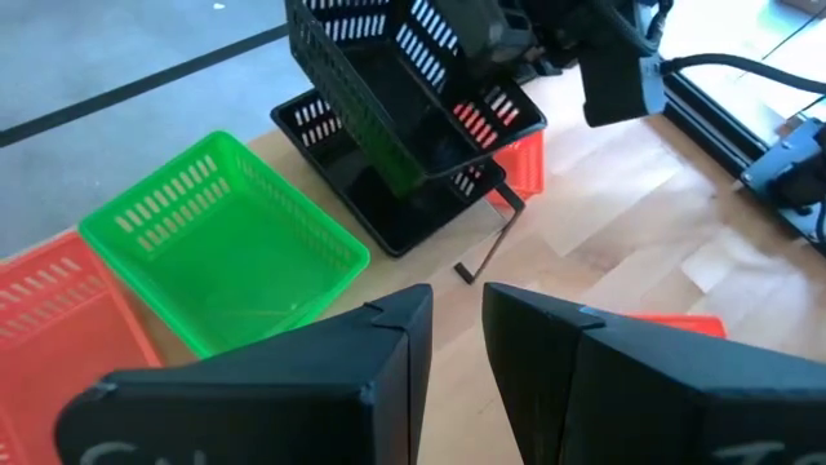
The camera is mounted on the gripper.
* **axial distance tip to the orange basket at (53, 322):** 16.7 cm
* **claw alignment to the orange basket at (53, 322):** left by 27.8 cm and down by 10.7 cm
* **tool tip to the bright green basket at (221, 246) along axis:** 20.5 cm
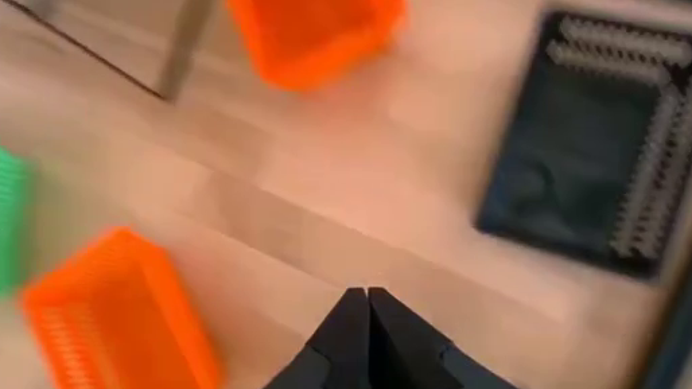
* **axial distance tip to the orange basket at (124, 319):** 23.4 cm
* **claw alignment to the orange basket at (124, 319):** left by 18.8 cm and down by 15.5 cm
